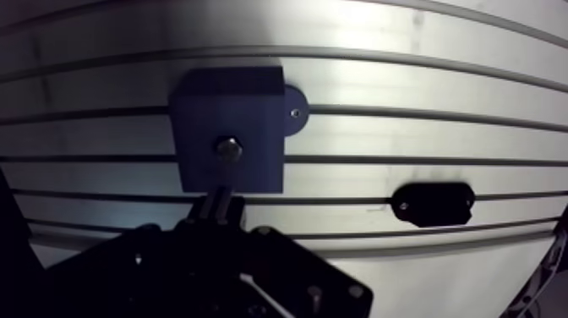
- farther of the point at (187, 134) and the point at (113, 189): The point at (113, 189)
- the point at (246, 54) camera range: 0.251 m
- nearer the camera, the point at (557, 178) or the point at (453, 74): The point at (453, 74)
